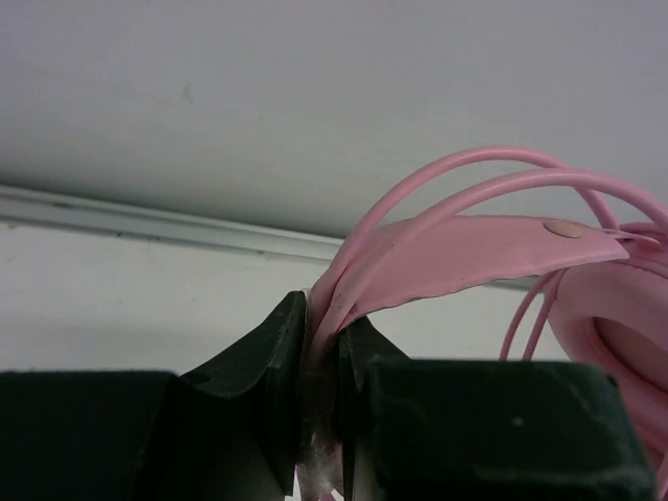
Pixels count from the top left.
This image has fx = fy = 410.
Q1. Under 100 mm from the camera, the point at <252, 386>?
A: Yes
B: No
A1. A

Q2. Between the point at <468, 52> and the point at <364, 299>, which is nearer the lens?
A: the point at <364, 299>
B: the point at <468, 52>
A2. A

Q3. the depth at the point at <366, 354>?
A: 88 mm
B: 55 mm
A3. A

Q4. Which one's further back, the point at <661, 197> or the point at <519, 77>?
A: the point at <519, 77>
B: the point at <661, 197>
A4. B

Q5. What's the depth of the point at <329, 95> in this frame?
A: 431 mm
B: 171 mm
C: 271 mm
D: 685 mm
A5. A

